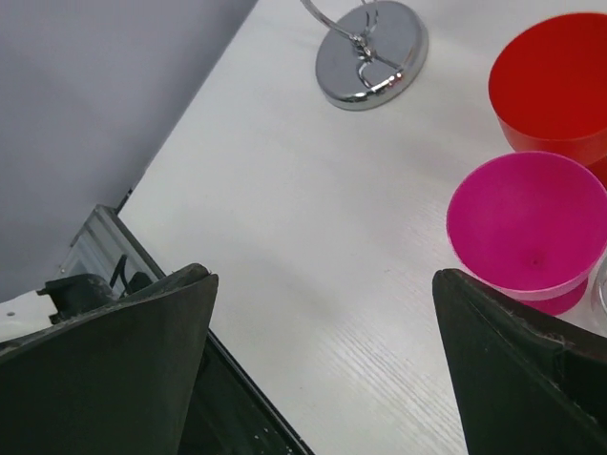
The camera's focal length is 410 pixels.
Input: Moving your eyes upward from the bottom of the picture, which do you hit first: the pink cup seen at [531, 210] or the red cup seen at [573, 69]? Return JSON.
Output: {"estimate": "the pink cup"}
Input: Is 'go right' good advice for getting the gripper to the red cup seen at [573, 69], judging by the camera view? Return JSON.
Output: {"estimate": "yes"}
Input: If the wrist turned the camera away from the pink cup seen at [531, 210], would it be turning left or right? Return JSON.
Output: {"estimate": "left"}
